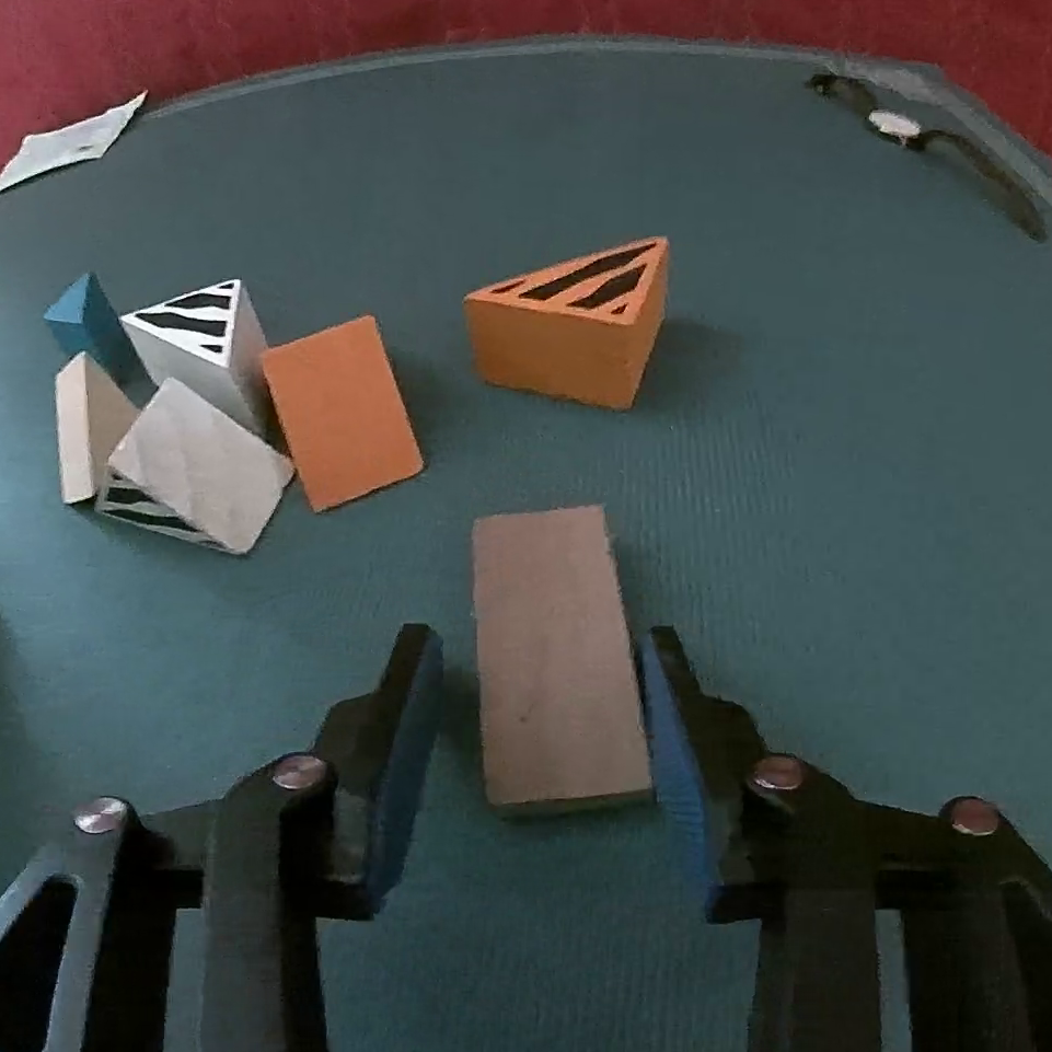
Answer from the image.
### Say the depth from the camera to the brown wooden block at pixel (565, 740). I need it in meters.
0.106

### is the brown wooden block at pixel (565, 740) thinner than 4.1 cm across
Yes.

